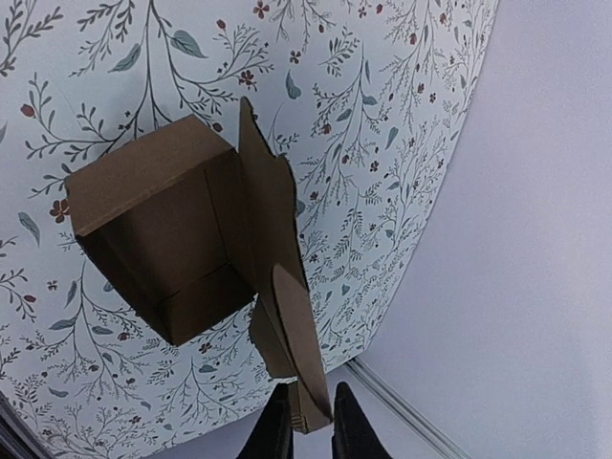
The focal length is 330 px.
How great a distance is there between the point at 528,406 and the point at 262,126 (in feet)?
2.232

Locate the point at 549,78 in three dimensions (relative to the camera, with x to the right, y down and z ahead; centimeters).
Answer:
(39.4, -24.1, 39.1)

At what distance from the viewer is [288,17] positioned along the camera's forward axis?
233 mm

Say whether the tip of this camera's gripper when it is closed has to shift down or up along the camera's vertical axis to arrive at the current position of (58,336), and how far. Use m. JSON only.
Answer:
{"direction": "down", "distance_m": 0.049}

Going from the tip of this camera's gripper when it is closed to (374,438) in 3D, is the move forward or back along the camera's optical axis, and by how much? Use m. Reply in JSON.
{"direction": "back", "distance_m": 0.031}

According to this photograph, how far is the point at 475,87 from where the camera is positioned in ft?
1.615

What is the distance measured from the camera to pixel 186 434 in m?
0.460

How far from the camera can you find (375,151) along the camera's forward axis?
1.299 ft

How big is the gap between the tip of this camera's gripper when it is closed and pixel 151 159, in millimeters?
137

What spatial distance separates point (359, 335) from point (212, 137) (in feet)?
2.023

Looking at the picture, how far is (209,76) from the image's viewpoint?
221 mm

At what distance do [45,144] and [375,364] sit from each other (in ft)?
2.646

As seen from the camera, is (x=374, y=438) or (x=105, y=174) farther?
(x=105, y=174)

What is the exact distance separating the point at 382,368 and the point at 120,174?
30.15 inches

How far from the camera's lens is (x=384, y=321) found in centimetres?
73.0

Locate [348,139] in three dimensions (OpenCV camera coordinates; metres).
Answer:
(0.046, -0.098, 0.354)

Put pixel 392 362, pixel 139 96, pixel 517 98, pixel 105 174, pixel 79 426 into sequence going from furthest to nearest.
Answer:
pixel 392 362 > pixel 517 98 > pixel 79 426 > pixel 139 96 > pixel 105 174

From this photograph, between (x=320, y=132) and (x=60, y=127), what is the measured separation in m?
0.238

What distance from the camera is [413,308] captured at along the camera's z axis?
2.181ft

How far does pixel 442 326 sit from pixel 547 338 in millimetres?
224

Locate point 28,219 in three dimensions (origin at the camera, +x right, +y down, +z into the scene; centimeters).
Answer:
(-20.3, -0.6, 17.7)

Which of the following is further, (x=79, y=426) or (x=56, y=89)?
(x=79, y=426)

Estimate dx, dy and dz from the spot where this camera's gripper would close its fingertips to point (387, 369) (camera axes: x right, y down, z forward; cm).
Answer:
(19.8, 29.9, 64.5)

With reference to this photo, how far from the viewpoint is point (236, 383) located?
468mm

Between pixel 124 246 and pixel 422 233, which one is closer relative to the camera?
pixel 124 246

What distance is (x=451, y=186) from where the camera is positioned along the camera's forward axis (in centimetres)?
56.6

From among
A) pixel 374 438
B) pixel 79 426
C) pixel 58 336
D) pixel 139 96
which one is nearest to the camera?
pixel 374 438
